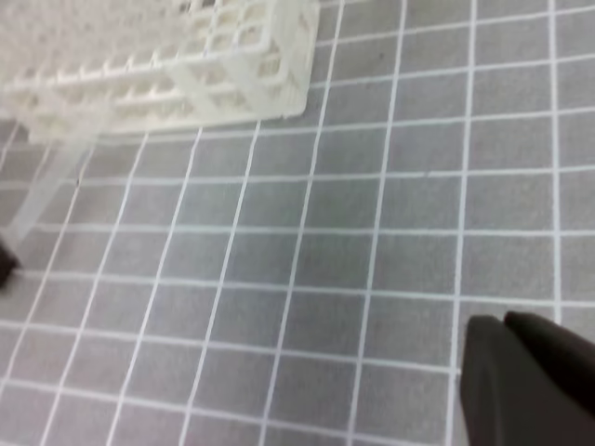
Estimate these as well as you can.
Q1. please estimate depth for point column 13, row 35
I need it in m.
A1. approx. 0.429 meters

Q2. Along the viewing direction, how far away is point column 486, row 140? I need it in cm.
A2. approx. 33.4 centimeters

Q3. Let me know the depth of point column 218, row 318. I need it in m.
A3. approx. 0.344 meters

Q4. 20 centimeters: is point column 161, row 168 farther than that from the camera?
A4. yes

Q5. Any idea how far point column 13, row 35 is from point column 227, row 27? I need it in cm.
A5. approx. 18.3 centimeters

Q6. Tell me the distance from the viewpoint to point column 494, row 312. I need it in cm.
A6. approx. 29.1 centimeters

